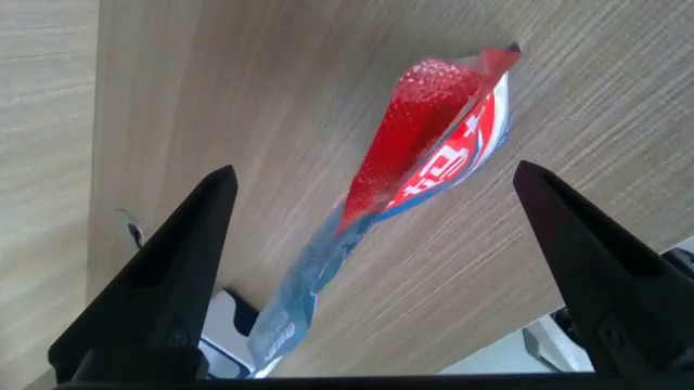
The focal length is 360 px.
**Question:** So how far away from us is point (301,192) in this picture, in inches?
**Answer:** 12.7 in.

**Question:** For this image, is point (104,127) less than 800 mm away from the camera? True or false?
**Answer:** True.

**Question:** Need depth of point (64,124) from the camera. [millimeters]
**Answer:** 395 mm.

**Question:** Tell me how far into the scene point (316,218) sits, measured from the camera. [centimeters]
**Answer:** 32.7 cm.

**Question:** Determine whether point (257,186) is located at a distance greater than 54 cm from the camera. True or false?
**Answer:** False.

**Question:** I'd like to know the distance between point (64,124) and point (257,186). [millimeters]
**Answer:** 245 mm.

